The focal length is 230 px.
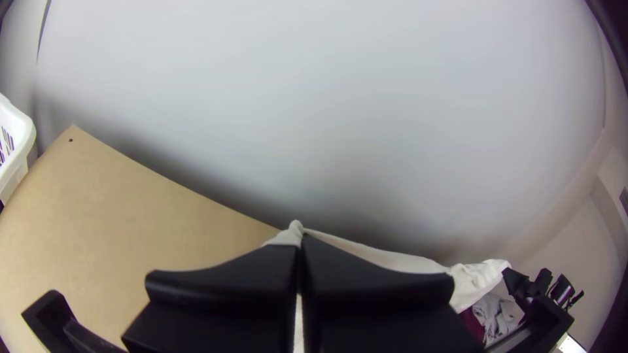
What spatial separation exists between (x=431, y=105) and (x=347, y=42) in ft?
0.58

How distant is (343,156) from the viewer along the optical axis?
38.5cm

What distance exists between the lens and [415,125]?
0.34 meters

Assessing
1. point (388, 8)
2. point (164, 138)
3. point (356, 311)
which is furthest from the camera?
point (164, 138)

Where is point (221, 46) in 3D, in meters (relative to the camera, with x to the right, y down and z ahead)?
(-0.108, -0.188, 0.264)

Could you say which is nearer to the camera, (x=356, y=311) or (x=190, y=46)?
(x=356, y=311)

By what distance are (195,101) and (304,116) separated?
174mm

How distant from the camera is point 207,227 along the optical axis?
0.26 m

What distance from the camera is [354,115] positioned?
0.33 meters

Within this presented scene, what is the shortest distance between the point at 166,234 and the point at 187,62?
0.24 metres

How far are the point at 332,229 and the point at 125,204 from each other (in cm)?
42.8

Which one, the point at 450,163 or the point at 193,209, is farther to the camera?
the point at 450,163

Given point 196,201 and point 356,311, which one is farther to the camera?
point 196,201

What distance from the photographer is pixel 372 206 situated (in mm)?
469

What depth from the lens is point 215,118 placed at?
33.7 centimetres

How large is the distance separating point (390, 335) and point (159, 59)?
0.39 metres

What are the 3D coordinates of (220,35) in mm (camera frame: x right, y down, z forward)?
(-108, -202, 253)

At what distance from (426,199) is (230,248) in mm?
424

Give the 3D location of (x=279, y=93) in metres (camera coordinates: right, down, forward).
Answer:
(-0.028, -0.127, 0.313)

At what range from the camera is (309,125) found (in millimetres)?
347

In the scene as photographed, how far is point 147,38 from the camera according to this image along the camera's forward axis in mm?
239

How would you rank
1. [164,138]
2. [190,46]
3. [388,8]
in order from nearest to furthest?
1. [388,8]
2. [190,46]
3. [164,138]

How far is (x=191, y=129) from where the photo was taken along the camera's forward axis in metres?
0.35
